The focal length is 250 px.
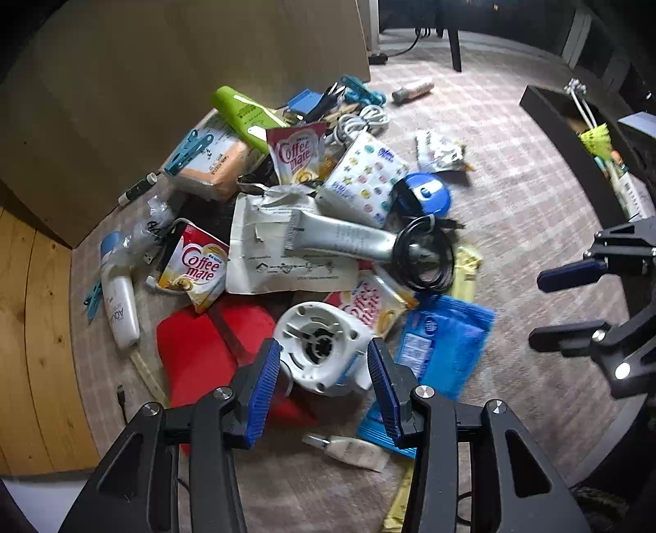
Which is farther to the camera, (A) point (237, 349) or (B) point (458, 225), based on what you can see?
(B) point (458, 225)

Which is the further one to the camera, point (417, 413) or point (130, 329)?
point (130, 329)

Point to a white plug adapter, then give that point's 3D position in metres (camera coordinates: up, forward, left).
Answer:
[320, 348], at (-0.041, 0.140, 0.002)

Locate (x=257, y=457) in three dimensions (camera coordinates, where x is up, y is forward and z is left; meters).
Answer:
(-0.141, 0.156, 0.051)

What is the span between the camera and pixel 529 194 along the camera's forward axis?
19.2 cm

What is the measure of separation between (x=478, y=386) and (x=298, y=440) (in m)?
0.144

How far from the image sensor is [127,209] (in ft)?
0.835

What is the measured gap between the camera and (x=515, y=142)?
0.216 m

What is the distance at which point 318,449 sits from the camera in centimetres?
15.4

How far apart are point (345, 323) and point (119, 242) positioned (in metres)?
0.233

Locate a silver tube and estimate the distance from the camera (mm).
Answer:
(340,238), 176 mm

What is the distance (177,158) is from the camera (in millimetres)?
185

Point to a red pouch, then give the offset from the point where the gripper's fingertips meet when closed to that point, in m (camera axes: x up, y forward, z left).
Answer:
(197, 348), offset (-0.014, 0.022, 0.086)

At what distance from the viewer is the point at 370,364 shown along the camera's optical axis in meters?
0.105

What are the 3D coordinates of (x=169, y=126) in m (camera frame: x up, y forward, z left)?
(0.190, 0.231, 0.193)

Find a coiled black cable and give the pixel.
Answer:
[424, 258]

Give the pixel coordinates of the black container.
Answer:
(550,110)

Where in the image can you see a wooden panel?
[164, 82]

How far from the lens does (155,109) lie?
20.3cm

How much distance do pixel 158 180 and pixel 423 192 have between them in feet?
1.004

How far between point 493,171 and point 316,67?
0.241 metres

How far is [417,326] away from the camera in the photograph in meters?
0.166

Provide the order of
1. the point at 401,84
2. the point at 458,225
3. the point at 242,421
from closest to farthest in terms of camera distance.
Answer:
the point at 242,421
the point at 458,225
the point at 401,84
